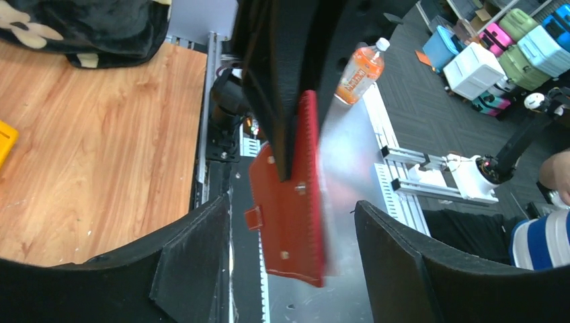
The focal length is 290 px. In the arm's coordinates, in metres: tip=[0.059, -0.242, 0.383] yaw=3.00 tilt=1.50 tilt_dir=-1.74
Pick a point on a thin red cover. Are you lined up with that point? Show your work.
Thin red cover: pixel (283, 214)
Spot straight below the gripper: (189, 310)
Gap right in the image ≈ 0.013 m
Gap up in the image ≈ 0.011 m
Image right, in the arm's axes = (cos(yaw), sin(yaw)) = (cos(3.00), sin(3.00)) = (-0.990, 0.141)
Image up, in the arm's axes = (-sin(yaw), cos(yaw)) = (-0.141, -0.990)
Move = gap right × image right + gap up × image up = 0.013 × (-0.990, 0.141) + 0.011 × (-0.141, -0.990) = (-0.014, -0.009) m
Goal = tip + move = (0.059, -0.242) + (-0.014, -0.009) = (0.045, -0.251) m
Distance to move = √((-0.014)² + (-0.009)²) = 0.017 m
Lined up (within 0.02 m)? 0.017 < 0.02, so yes
